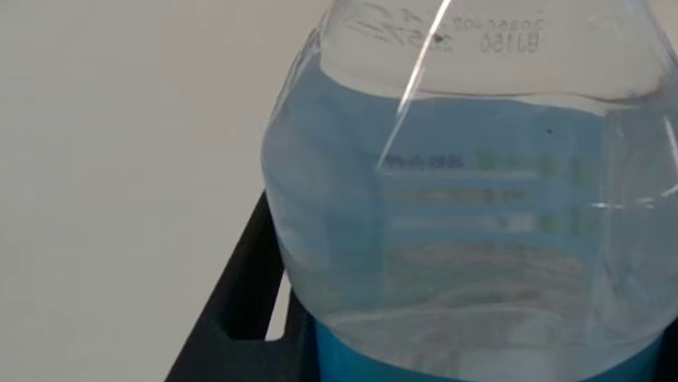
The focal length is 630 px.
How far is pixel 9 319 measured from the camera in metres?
0.218

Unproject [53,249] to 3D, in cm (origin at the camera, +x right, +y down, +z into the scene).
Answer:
(-9.9, 2.0, 23.5)

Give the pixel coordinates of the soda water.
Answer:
(494, 199)

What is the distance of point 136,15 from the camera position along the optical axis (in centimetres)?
32.6

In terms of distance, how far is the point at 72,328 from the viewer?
21.4 cm

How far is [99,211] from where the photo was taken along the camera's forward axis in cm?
24.5

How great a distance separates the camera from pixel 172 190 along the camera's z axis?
0.817ft

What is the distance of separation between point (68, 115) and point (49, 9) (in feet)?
0.278

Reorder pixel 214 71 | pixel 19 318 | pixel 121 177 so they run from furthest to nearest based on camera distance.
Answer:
1. pixel 214 71
2. pixel 121 177
3. pixel 19 318

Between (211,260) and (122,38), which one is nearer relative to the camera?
(211,260)

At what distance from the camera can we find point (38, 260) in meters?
0.232

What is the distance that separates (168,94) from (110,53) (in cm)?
4.4

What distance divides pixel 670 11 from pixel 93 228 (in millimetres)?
291

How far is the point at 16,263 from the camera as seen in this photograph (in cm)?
23.2

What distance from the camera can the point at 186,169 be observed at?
256 millimetres

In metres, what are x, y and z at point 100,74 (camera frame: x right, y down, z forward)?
(-0.106, -0.053, 0.297)

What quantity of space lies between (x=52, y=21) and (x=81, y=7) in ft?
0.052

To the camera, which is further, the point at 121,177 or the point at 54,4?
the point at 54,4
